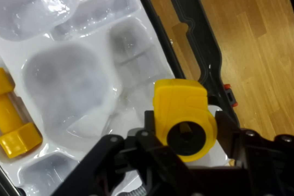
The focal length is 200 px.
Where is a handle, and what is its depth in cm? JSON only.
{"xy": [209, 51], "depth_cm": 19.0}
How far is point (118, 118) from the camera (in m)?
0.206
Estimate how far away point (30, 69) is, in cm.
16.0
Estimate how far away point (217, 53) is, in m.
0.191
